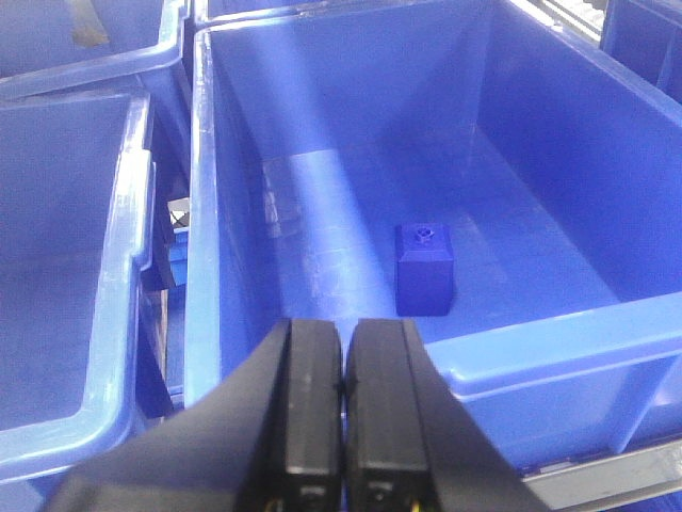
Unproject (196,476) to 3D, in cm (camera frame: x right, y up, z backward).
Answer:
(-1.5, -2.8, -6.1)

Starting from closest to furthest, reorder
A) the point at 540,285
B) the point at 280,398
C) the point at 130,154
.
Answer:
the point at 280,398 < the point at 130,154 < the point at 540,285

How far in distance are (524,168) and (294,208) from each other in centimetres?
25.9

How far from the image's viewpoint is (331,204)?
59.8 cm

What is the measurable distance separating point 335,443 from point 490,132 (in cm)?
62.2

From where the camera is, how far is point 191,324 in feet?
0.865

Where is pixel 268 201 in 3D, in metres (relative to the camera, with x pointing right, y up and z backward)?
(-0.071, 0.037, -0.612)

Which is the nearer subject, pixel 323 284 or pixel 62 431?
pixel 62 431

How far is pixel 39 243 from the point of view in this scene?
54.2cm

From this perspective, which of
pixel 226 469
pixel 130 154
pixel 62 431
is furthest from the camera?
pixel 130 154

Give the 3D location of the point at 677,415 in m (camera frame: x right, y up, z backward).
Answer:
(0.223, -0.117, -0.338)

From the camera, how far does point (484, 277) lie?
49.0cm

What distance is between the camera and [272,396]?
8.6cm

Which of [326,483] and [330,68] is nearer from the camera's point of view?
[326,483]

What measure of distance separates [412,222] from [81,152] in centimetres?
33.5

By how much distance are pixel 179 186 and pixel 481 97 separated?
38.3 centimetres

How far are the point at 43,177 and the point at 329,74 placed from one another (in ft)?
1.070

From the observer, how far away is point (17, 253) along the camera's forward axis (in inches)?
21.41

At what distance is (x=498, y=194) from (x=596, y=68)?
6.88 inches

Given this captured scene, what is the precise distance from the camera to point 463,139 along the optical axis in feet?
2.201

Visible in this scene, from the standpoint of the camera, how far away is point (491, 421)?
285mm

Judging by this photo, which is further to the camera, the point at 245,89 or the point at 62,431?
the point at 245,89

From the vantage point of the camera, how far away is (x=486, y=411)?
0.274m
